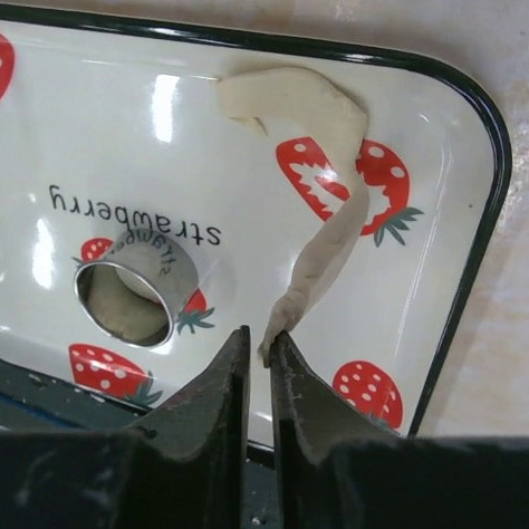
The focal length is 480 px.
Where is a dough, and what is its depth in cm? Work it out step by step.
Location: (124, 311)
Endpoints: (105, 327), (134, 292)
Apparent size = √((134 − 105)² + (327 − 292)²) = 45 px
True size ≈ 2.8 cm
Distance = focal length × true size ÷ apparent size = 480 × 2.8 ÷ 45 = 29.9 cm
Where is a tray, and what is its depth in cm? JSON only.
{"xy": [41, 127], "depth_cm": 25.1}
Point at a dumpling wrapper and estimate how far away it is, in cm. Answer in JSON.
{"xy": [288, 94], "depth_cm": 19.8}
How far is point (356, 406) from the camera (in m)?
0.087
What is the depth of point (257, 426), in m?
0.332
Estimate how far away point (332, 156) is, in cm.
20.6
